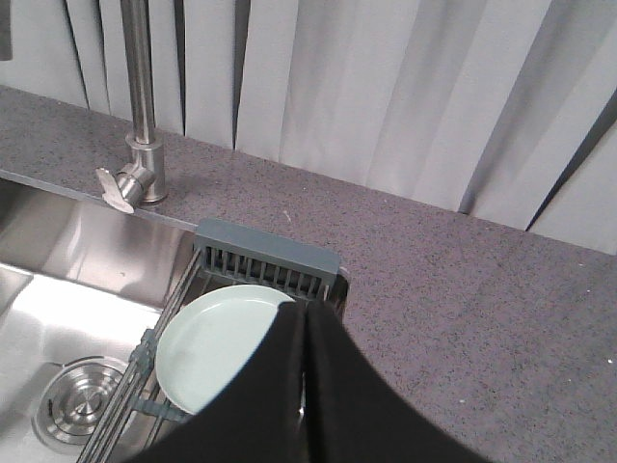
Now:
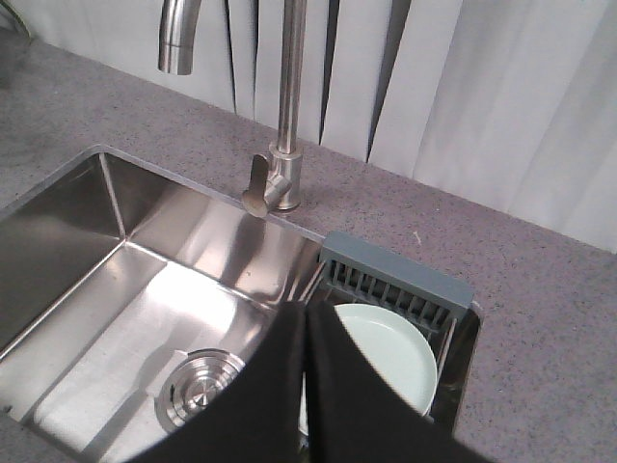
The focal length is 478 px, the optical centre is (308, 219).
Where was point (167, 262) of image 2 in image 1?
[33, 276]
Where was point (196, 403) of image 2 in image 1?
[79, 414]
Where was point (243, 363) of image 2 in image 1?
[126, 364]
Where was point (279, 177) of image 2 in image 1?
[140, 168]
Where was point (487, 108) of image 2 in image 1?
[335, 90]
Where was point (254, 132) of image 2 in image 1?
[112, 127]
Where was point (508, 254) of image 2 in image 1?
[368, 221]
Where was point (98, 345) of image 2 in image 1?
out of view
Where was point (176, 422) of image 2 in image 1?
[59, 437]
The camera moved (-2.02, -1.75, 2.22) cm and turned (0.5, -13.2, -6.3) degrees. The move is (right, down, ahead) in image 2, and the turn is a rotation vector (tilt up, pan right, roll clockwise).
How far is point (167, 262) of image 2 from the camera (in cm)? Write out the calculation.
Same point in image 1: (33, 276)
Lens distortion: small
Corrected for the turn = (33, 276) rotated by (-0.5, 13.2, 6.3) degrees = (160, 253)
Parallax in y = 253 − 262 = -9 px, too small to triangulate
Depth by eye ≈ 81.8 cm
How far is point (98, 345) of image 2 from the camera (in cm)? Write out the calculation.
Same point in image 1: out of view, so can't triangulate
Depth by eye ≈ 71.5 cm
